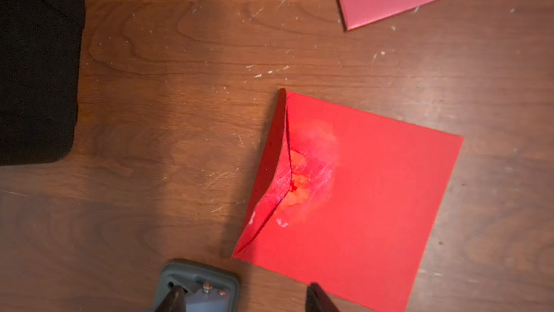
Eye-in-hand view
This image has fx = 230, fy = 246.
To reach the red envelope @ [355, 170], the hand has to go right.
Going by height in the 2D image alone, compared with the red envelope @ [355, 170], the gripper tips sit lower.
